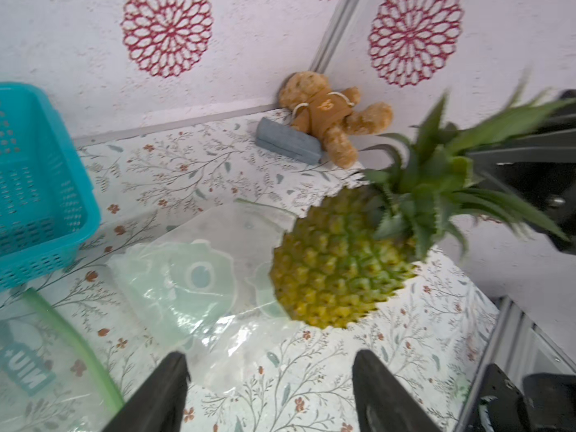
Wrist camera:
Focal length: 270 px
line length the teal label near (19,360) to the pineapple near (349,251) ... 370 mm
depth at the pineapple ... 239 mm
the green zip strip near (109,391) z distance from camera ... 310 mm
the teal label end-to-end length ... 61 mm
